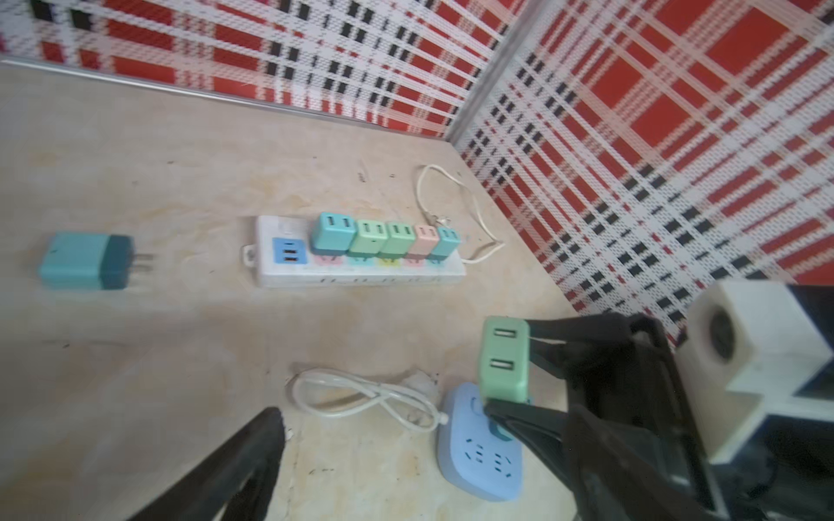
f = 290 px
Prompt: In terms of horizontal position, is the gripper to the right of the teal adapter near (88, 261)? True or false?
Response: true

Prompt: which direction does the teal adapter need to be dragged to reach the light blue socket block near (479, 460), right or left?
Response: right

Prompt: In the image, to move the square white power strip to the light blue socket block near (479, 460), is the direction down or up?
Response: down

